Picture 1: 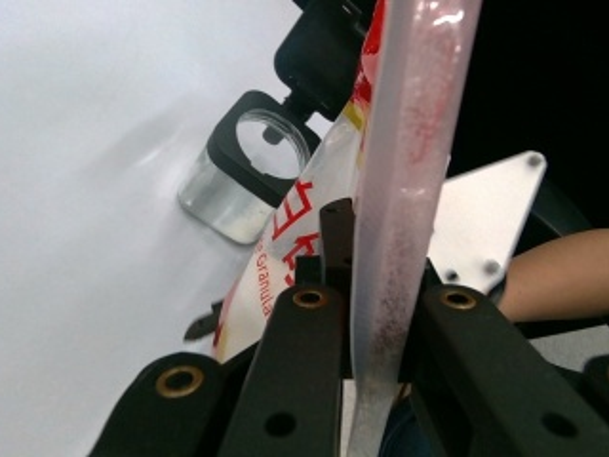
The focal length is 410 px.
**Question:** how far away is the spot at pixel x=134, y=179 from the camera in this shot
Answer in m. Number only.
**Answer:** 0.308

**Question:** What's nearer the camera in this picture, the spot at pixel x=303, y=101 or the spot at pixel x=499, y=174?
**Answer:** spot at pixel x=499, y=174

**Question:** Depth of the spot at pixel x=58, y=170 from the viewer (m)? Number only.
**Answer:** 0.281

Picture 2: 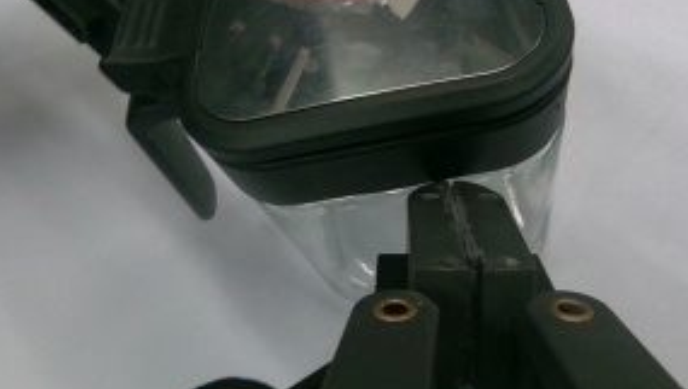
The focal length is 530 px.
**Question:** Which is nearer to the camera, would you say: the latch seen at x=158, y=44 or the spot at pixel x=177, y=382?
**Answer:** latch seen at x=158, y=44

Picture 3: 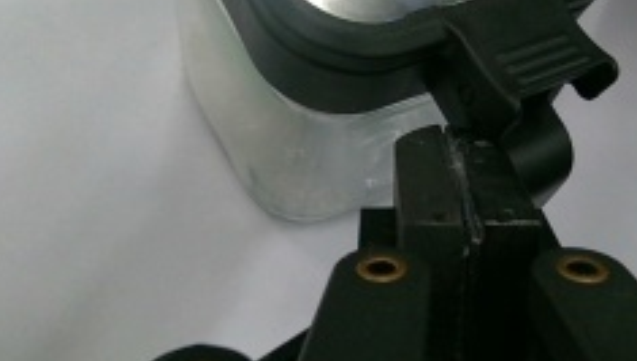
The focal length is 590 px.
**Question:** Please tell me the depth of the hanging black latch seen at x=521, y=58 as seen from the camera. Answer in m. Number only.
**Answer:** 0.084

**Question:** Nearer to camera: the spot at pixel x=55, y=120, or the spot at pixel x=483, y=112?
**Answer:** spot at pixel x=483, y=112

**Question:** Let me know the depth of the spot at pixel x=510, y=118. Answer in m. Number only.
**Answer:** 0.083

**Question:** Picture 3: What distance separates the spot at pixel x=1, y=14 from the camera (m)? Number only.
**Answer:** 0.181

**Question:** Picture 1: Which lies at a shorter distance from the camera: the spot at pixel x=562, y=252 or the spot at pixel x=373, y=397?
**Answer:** spot at pixel x=373, y=397

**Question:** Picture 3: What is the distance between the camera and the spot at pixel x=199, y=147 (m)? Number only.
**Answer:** 0.173

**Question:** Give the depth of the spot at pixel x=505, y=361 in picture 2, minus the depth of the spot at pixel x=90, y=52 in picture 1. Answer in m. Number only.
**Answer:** -0.256

